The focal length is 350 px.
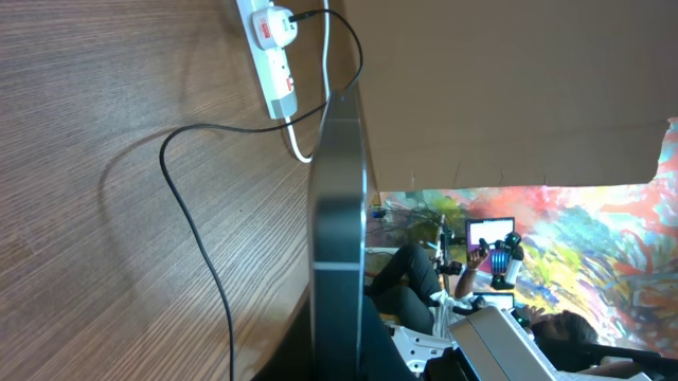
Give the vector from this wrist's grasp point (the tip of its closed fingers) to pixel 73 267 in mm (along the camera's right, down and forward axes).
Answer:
(-211, 27, 175)

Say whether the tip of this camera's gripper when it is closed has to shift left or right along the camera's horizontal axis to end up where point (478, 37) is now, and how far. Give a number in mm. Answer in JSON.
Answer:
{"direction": "right", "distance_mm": 304}

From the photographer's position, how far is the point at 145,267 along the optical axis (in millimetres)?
328

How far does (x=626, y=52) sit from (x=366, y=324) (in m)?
0.878

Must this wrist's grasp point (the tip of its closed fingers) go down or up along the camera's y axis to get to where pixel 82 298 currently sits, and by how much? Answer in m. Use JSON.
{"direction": "down", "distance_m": 0.054}

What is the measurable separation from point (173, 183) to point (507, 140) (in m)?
0.766

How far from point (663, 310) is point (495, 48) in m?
2.807

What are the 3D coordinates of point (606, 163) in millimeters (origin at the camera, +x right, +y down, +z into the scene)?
(622, -66, 792)

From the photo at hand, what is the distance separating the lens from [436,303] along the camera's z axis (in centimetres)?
173.8

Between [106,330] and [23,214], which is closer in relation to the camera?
[23,214]

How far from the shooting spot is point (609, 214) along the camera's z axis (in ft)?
7.417

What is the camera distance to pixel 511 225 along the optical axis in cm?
244.2

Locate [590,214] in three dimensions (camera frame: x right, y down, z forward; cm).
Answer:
(169.7, 15.3, 229.9)

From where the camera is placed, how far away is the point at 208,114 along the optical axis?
0.406 meters

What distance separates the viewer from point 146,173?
0.330 metres

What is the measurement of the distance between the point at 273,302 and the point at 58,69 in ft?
1.292

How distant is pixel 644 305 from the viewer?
2.427 m

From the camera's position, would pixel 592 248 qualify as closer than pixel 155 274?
No

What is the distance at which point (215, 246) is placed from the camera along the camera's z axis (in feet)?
1.361

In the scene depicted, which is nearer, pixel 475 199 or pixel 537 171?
pixel 537 171

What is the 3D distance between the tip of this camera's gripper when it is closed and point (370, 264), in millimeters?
2297

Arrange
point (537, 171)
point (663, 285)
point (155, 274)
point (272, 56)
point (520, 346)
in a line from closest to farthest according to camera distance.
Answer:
point (520, 346), point (155, 274), point (272, 56), point (537, 171), point (663, 285)

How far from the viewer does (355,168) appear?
0.198 ft

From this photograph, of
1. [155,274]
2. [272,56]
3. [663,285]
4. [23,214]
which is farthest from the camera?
[663,285]

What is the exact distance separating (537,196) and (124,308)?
258.9 centimetres

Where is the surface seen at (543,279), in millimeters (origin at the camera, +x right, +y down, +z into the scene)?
(1550, 670, 2584)

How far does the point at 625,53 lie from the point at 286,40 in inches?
26.70
